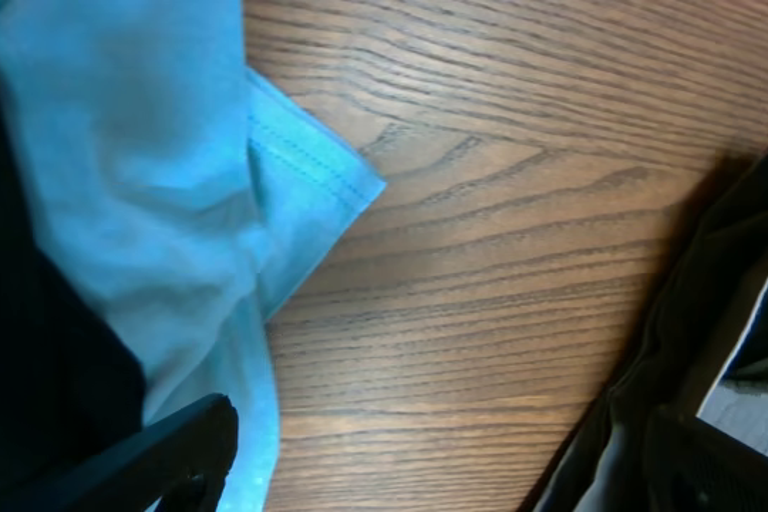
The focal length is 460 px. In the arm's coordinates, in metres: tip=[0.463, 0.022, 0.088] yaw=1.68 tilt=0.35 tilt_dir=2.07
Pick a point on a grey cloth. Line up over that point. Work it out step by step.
Grey cloth: pixel (765, 346)
Where the gripper would land: (363, 269)
Gap right in the picture ~ 0.199 m
Gap up in the picture ~ -0.055 m
Picture right, in the arm's axes = (cos(yaw), sin(yaw)) = (cos(1.68), sin(1.68)) = (-0.109, 0.994)
Picture up, in the arm's axes = (-sin(yaw), cos(yaw)) = (-0.994, -0.109)
Move = gap right * picture right + gap up * picture up = 0.199 * (-0.109, 0.994) + (-0.055) * (-0.994, -0.109) = (0.033, 0.204) m
Target = tip + move = (0.463, 0.022) + (0.033, 0.204) = (0.496, 0.226) m
Length of the move = sqrt(0.033**2 + 0.204**2) = 0.207 m
Lined up before moving (within 0.02 m)? 0.207 >= 0.02, so no
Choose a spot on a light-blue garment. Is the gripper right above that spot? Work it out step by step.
Light-blue garment: pixel (196, 191)
Where the gripper would land: (363, 269)
Gap right in the picture ~ -0.051 m
Gap up in the picture ~ 0.037 m
Picture right, in the arm's axes = (cos(yaw), sin(yaw)) = (cos(1.68), sin(1.68)) = (-0.109, 0.994)
Picture up, in the arm's axes = (-sin(yaw), cos(yaw)) = (-0.994, -0.109)
Move = gap right * picture right + gap up * picture up = -0.051 * (-0.109, 0.994) + 0.037 * (-0.994, -0.109) = (-0.031, -0.055) m
Target = tip + move = (0.463, 0.022) + (-0.031, -0.055) = (0.432, -0.033) m
Length of the move = sqrt((-0.031)**2 + (-0.055)**2) = 0.063 m
Lined up (within 0.02 m)? 0.063 >= 0.02, so no
